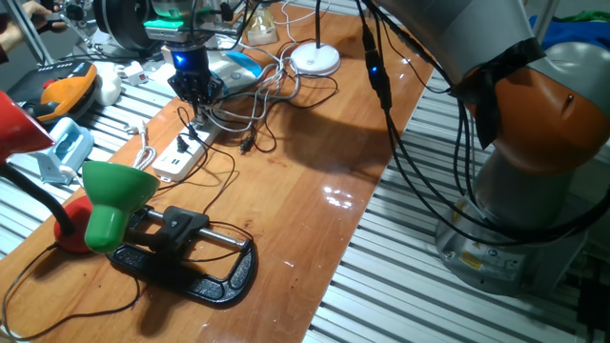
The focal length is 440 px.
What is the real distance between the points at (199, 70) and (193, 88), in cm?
5.2
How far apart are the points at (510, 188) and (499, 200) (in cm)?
2.4
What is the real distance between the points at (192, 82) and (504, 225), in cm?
69.4
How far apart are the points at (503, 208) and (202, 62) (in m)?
0.654
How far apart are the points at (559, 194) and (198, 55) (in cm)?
71.6
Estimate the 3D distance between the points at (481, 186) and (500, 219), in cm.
5.8
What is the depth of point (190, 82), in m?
0.979
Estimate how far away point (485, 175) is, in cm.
69.4
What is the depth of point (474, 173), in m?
0.718
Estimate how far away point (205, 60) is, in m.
0.945
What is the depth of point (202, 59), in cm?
93.6
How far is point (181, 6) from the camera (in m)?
0.845
